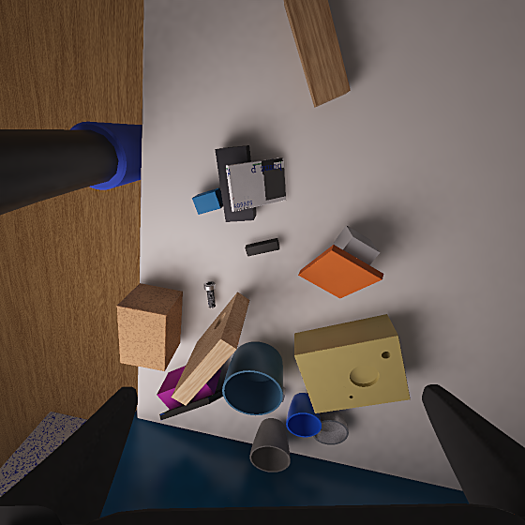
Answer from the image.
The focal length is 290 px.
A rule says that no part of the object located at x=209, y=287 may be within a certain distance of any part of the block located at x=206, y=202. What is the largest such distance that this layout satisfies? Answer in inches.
About 5 inches.
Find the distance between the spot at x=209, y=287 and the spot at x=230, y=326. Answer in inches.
About 4 inches.
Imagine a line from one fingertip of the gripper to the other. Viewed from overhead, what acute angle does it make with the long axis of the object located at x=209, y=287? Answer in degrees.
About 87 deg.
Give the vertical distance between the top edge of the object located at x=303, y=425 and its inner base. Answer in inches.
About 2 inches.
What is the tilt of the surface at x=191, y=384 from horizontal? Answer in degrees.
About 0 deg.
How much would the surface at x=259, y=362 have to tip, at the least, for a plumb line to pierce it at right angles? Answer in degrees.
About 89 deg.
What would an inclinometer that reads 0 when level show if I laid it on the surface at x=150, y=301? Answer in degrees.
About 90 deg.
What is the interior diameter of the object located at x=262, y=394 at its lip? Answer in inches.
About 4 inches.
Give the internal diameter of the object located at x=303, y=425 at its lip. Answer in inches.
About 2 inches.
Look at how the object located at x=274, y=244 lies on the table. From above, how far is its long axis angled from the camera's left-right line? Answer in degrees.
About 15 deg.
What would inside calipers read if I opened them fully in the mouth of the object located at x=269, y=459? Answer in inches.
About 3 inches.
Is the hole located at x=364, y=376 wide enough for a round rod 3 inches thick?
No.
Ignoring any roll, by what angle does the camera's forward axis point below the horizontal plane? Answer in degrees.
About 66 deg.
